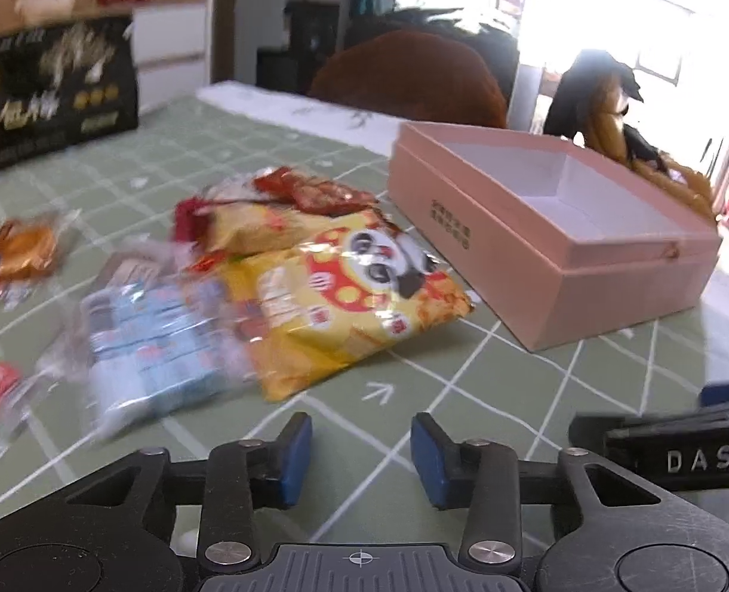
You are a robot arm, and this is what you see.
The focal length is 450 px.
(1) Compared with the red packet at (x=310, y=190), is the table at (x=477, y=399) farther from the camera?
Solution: no
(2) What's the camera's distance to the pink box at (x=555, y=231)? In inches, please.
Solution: 7.9 in
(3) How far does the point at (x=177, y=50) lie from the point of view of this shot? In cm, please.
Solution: 119.6 cm
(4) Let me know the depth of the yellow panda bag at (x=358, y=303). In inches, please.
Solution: 8.0 in
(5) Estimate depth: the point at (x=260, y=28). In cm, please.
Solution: 257.0 cm
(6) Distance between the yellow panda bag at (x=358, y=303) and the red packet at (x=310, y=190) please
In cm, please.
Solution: 14.4 cm
